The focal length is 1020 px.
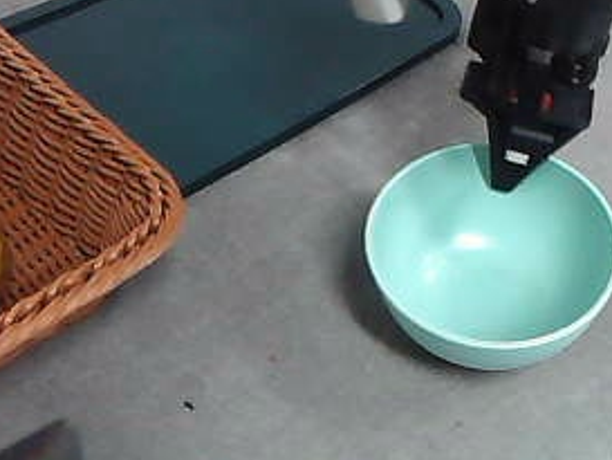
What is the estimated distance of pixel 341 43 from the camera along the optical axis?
2.068 ft

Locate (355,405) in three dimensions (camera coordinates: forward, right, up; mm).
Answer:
(475, 23, -81)

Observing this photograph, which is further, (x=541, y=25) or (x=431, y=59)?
(x=431, y=59)

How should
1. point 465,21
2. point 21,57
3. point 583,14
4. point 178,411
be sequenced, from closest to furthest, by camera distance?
point 583,14 < point 178,411 < point 21,57 < point 465,21

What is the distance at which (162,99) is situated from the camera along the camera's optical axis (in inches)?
23.16

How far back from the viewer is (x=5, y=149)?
529 millimetres

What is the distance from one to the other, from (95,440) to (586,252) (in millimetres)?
241

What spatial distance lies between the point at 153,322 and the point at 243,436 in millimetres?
74

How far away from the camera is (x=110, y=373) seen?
1.575 ft

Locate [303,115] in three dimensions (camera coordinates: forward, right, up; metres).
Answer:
(0.589, -0.001, 0.066)

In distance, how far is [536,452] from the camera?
1.523ft

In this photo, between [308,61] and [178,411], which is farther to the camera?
[308,61]

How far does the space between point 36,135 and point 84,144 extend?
3.4 centimetres

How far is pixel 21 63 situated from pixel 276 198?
140 millimetres

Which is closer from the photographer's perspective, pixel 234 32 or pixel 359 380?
pixel 359 380

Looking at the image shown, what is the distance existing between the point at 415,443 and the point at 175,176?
0.635 ft

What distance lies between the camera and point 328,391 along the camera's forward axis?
1.574 feet

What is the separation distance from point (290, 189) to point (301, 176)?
0.47 inches

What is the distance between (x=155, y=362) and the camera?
0.485m

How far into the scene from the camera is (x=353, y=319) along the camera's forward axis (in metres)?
0.506

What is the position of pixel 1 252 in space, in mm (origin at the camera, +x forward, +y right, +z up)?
(464, -129, -9)

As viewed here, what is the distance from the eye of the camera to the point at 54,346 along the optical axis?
48.7 cm

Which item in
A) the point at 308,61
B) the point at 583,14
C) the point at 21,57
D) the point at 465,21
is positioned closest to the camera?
the point at 583,14
